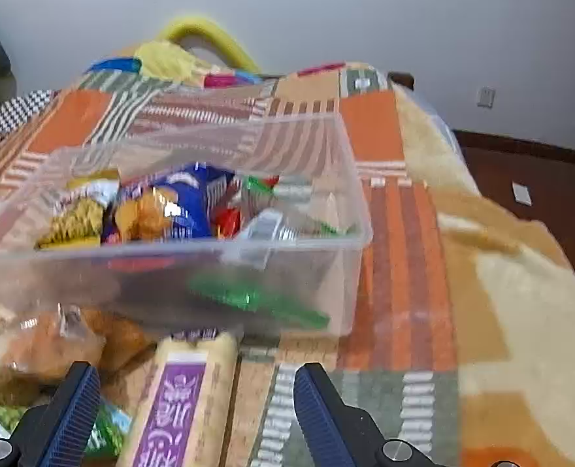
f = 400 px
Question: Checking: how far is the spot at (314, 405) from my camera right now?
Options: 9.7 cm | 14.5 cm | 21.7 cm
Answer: 9.7 cm

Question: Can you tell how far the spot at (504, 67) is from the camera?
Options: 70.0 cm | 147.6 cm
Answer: 147.6 cm

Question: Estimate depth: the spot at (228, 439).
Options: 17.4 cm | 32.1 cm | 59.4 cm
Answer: 17.4 cm

